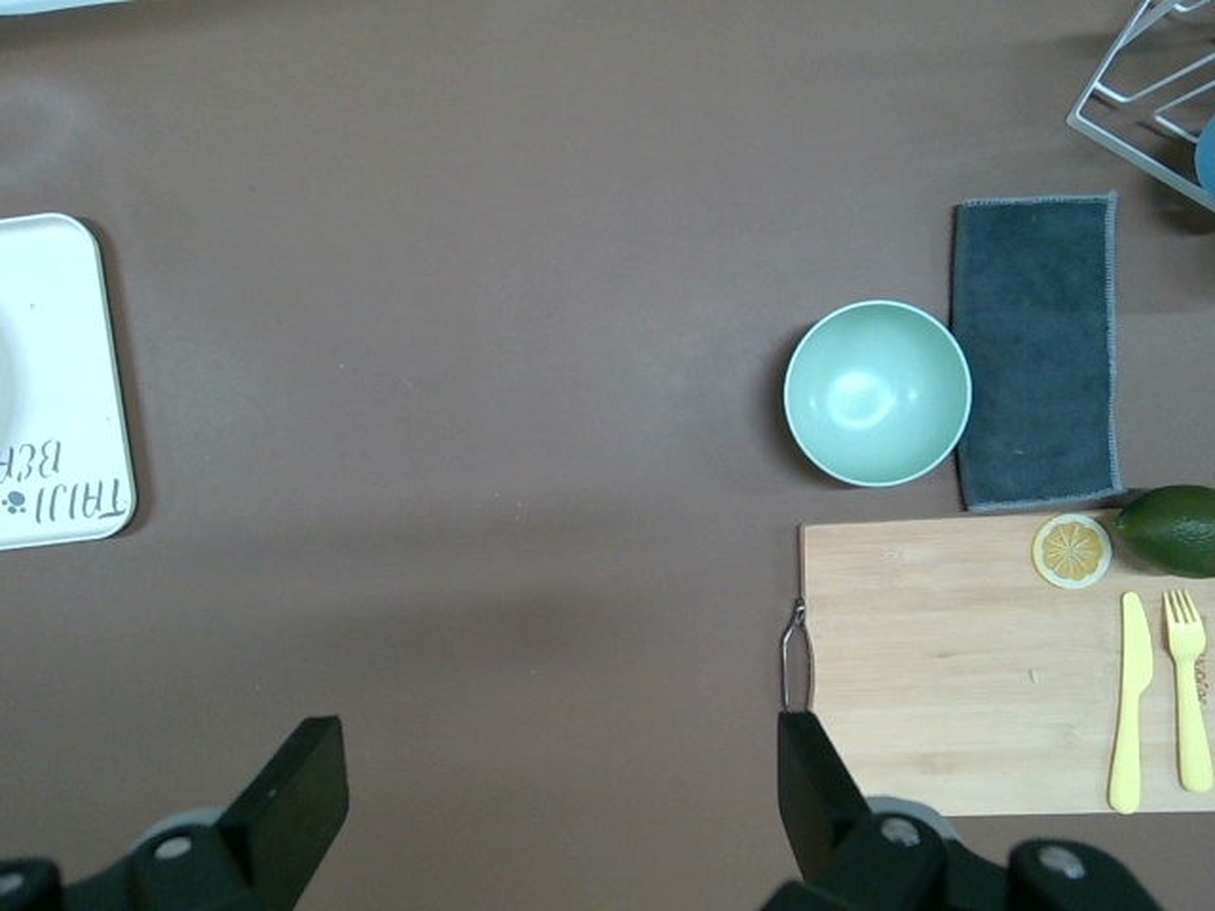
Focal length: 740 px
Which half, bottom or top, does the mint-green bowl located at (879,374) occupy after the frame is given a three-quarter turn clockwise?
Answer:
top
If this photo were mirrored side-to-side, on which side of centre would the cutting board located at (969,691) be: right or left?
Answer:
left
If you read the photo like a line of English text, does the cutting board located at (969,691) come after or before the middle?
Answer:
after
